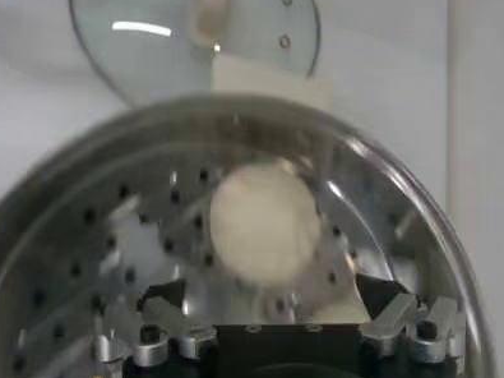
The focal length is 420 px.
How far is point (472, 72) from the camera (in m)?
0.546
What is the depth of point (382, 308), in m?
0.184
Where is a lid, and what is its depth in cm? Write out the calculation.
Pixel: (172, 4)
Edge pixels: (74, 25), (318, 25)
Span in pixels = 318 - 74 = 244 px
Physical span: about 28.0 cm
Distance from the camera = focal length * physical span / span in pixels = 420 * 28.0 / 244 = 48.2 cm
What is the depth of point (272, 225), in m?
0.254
